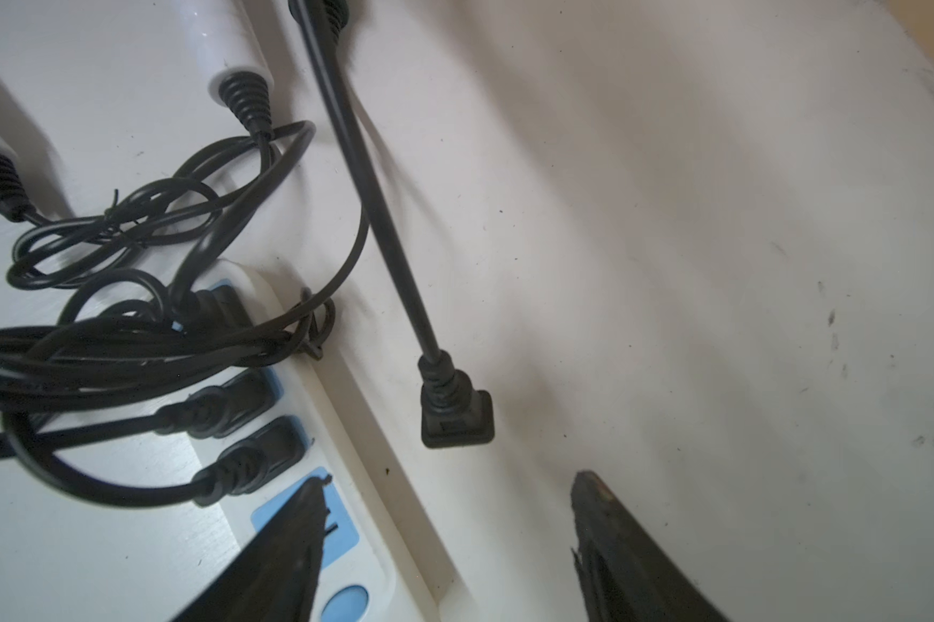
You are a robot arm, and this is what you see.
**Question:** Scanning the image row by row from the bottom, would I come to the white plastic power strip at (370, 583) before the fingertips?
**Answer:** yep

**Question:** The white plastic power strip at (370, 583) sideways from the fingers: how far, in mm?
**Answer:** left by 31 millimetres

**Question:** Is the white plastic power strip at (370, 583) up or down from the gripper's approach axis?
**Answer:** down

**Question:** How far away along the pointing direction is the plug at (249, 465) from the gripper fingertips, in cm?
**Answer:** 3.6 centimetres

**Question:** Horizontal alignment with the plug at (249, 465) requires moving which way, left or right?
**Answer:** left

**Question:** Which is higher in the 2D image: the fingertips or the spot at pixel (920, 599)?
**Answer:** the fingertips

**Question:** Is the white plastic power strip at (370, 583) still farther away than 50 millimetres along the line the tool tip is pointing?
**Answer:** nope

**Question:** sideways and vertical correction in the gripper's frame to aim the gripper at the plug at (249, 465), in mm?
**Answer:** left by 77 millimetres, down by 31 millimetres

